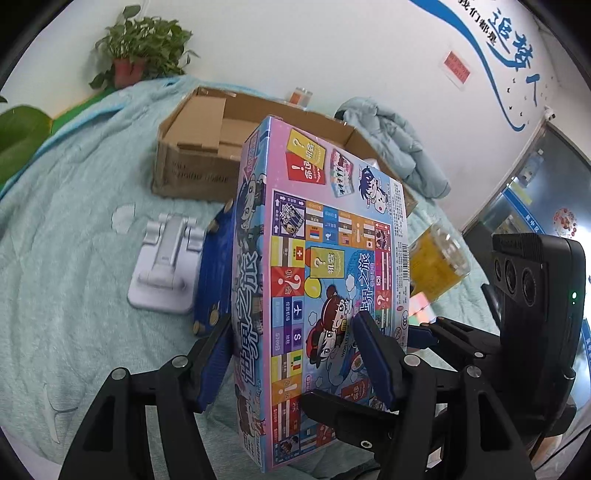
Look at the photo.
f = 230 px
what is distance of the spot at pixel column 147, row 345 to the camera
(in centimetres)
Maybe 15.1 centimetres.
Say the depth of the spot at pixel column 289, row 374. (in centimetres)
The camera is 9.6 centimetres from the spot at pixel column 289, row 374.
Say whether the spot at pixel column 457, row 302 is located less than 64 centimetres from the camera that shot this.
Yes.
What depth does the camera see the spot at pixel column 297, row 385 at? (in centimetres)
9.9 centimetres or so.
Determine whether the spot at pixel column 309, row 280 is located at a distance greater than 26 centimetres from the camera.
No.
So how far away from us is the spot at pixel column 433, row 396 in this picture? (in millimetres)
54 millimetres, roughly.
